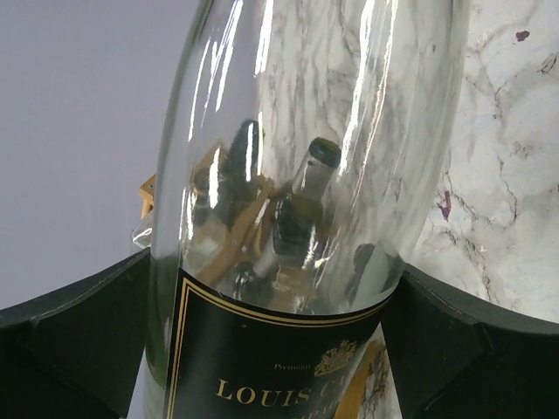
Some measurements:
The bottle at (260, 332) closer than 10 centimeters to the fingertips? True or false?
true
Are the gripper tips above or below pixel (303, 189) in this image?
below
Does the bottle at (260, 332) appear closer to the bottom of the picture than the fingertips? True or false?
true
